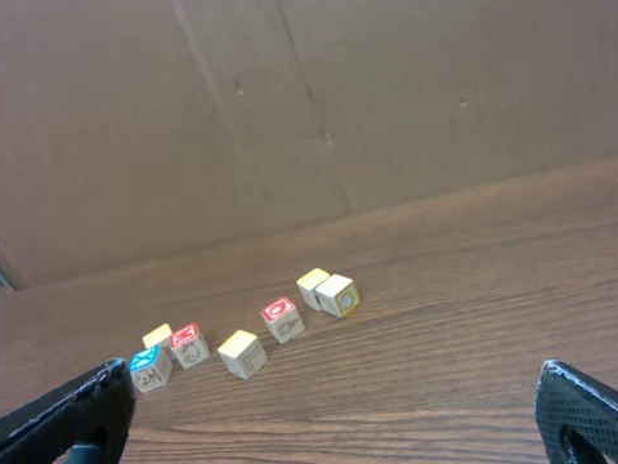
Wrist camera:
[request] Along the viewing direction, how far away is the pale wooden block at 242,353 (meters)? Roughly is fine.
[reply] 0.39 m.
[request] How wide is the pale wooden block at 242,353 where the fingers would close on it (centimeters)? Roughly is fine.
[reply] 4 cm.
